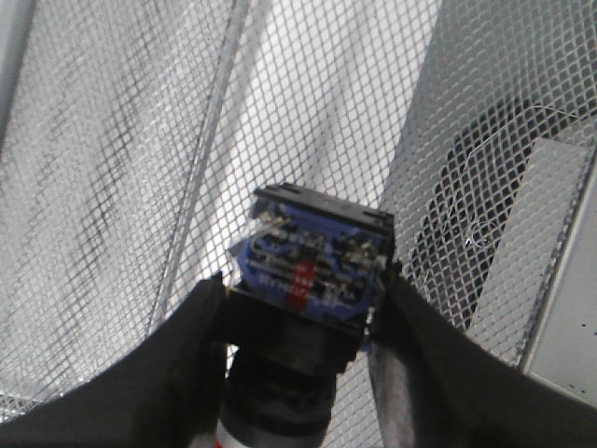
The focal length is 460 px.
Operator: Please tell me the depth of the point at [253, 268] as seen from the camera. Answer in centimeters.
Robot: 10.9cm
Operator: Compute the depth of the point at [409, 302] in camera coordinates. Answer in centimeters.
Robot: 9.8cm
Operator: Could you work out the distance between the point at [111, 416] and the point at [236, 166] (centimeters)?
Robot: 19.3cm
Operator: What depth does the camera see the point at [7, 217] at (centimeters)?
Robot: 24.7cm
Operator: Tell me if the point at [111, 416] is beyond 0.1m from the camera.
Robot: no
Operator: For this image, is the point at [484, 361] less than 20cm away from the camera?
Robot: yes
